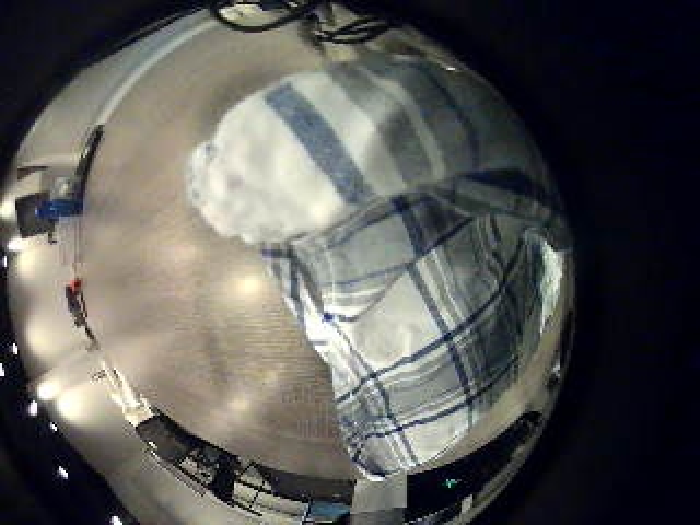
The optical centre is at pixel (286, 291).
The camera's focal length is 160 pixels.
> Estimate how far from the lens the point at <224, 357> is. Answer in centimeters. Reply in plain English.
From the viewpoint of this photo, the point at <224, 357> is 11.0 cm away.
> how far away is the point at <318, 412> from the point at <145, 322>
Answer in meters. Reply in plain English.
The distance separating the point at <145, 322> and the point at <318, 412> is roughly 0.192 m.
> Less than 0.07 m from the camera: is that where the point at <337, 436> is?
No.
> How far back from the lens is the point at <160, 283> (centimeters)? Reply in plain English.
The point at <160, 283> lies at roughly 11.9 cm from the camera.
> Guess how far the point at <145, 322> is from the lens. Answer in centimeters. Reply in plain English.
The distance between the lens and the point at <145, 322> is 14.7 cm.
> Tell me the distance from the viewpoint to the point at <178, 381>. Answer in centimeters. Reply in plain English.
The depth of the point at <178, 381> is 14.9 cm.
